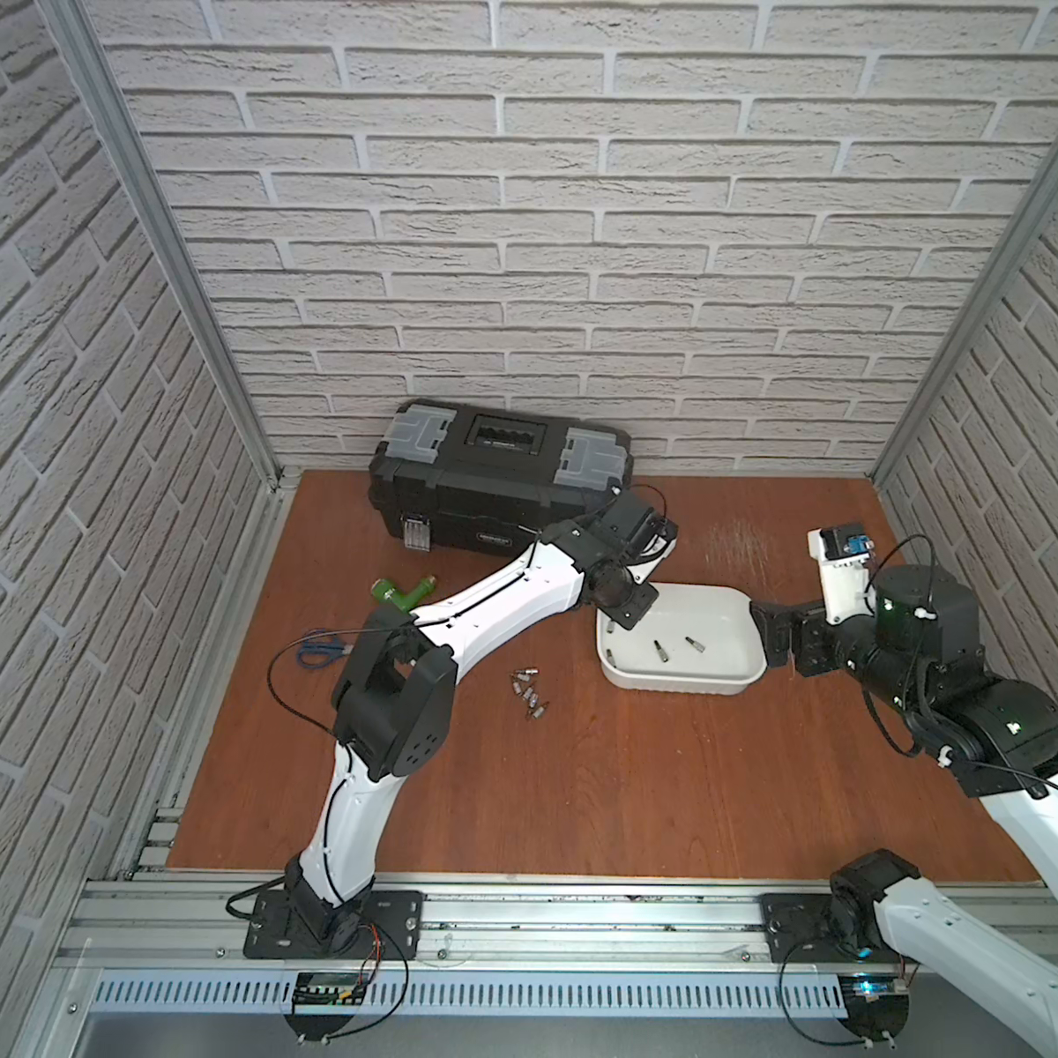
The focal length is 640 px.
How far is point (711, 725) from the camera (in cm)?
91.6
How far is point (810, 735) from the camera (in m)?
0.912
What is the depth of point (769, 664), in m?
0.638
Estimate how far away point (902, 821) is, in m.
0.840
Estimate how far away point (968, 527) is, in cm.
101.4
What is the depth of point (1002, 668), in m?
0.937
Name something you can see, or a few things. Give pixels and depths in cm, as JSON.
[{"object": "black plastic toolbox", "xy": [510, 476], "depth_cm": 98.2}]
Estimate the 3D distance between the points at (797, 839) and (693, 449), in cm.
68.8
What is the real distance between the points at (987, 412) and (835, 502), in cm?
28.7
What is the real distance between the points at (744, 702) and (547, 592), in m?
0.477
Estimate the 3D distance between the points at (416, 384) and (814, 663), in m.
0.794
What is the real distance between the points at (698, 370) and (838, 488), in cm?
37.5
